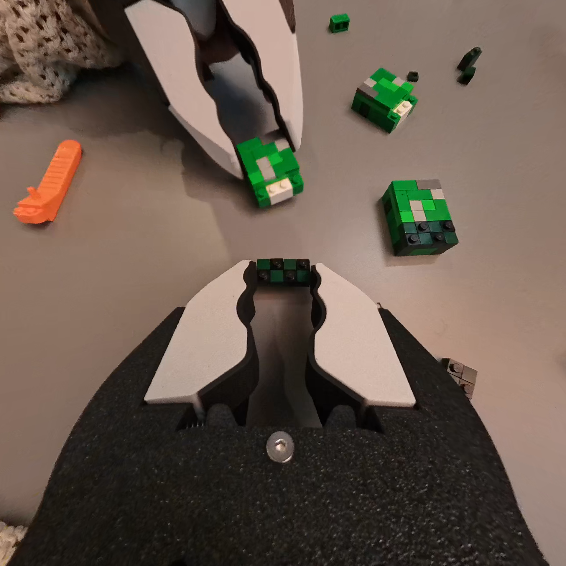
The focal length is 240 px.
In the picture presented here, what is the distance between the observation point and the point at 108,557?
37mm

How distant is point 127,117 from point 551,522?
0.374m

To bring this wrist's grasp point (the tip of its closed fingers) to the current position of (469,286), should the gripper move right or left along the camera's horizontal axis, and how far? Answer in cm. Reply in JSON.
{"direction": "right", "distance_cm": 12.1}

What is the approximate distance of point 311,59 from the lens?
0.218 m

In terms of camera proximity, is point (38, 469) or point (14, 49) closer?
point (38, 469)

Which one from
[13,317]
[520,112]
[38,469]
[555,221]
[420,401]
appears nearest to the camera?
[420,401]

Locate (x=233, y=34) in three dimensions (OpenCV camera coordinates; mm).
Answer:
(-27, -139, 133)

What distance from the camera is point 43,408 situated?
132 mm

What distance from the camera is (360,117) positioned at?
0.650 ft

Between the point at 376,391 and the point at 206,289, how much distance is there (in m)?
0.075

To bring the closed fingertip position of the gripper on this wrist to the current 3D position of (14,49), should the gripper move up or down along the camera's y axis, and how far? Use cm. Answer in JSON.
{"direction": "up", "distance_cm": 15.1}

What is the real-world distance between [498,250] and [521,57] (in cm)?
20.8

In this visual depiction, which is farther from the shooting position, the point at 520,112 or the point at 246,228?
the point at 520,112

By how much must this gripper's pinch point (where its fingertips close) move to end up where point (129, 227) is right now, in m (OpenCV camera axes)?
(-0.108, -0.029, 0.022)

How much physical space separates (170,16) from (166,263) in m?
0.129

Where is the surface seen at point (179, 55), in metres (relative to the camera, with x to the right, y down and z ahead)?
(-0.055, -0.121, 0.126)

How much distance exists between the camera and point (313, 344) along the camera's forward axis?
78mm

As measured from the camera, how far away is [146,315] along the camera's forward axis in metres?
0.148

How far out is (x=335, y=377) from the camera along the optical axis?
0.067 m

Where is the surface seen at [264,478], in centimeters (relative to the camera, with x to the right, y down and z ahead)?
(-0.3, 3.7, 4.5)

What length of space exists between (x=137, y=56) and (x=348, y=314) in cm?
16.9

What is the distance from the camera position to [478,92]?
207mm

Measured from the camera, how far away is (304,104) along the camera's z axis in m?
0.201

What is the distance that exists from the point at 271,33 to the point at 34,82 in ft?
0.643

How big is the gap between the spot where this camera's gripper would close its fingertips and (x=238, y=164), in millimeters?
75

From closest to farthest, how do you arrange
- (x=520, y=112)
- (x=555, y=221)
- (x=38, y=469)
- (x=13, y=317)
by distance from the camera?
(x=38, y=469)
(x=13, y=317)
(x=555, y=221)
(x=520, y=112)

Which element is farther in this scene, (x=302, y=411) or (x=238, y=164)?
(x=238, y=164)
